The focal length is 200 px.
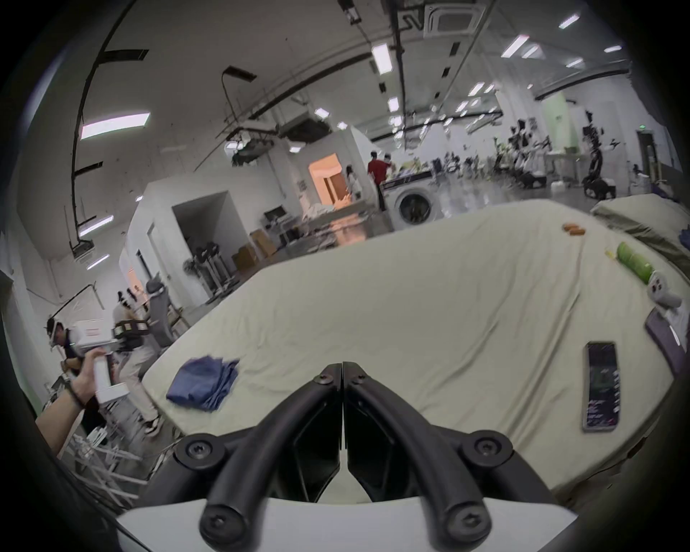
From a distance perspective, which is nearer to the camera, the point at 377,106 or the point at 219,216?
the point at 219,216

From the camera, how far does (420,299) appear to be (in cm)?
49.4

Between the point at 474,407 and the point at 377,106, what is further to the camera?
the point at 377,106

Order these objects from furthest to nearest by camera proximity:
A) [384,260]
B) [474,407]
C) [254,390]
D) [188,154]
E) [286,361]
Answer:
[188,154] > [384,260] > [286,361] > [254,390] > [474,407]

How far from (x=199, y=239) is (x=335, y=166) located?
5600 millimetres

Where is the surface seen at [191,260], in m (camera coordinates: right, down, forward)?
(-3.446, -0.370, 3.732)

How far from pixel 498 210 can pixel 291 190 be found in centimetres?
696.4

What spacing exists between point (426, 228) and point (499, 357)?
2.747 feet

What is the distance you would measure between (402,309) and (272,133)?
22.640ft

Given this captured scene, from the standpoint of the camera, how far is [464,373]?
270 millimetres

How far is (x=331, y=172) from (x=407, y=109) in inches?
161.38

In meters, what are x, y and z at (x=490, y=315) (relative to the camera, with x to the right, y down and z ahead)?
(0.296, 0.079, 0.346)

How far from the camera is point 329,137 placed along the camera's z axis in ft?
20.18

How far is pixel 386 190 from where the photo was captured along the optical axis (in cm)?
208.2

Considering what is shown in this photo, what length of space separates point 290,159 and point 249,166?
4.992 feet

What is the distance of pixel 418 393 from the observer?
0.910ft

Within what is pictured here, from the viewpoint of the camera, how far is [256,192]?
6.00m

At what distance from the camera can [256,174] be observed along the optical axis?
6.08 metres

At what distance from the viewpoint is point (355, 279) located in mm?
742

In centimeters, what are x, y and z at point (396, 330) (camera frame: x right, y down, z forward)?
(11.4, 11.8, 43.1)

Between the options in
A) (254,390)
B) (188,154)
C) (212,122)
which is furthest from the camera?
(188,154)

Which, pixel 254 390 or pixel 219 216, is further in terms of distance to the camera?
pixel 219 216

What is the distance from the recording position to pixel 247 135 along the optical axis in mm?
5059
